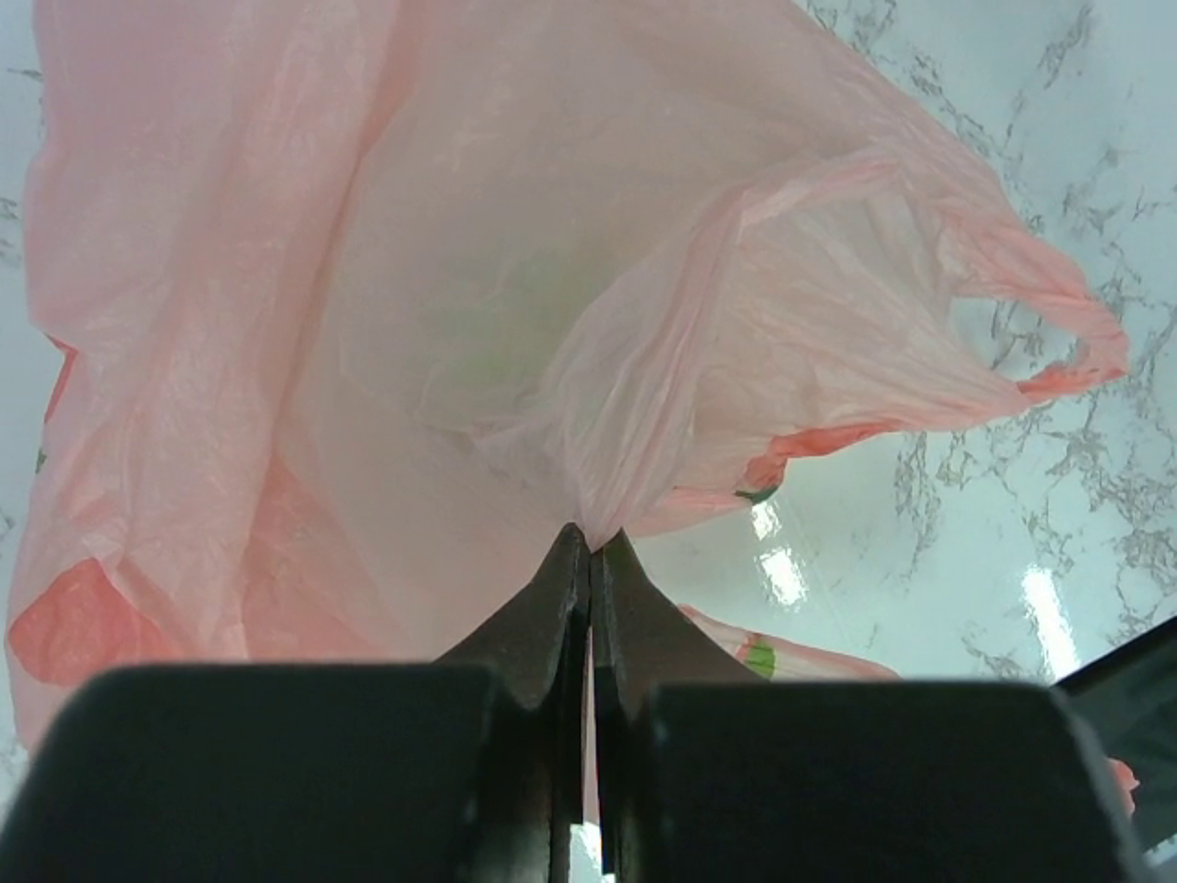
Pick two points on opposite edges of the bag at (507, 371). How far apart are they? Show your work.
True size ~ 46.4 cm
Edges: (63, 371), (1120, 371)
Size in the image = 1120 - 63 = 1057 px
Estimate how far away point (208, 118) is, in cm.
24.6
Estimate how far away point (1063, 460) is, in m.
0.357
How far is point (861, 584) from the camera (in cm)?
35.1
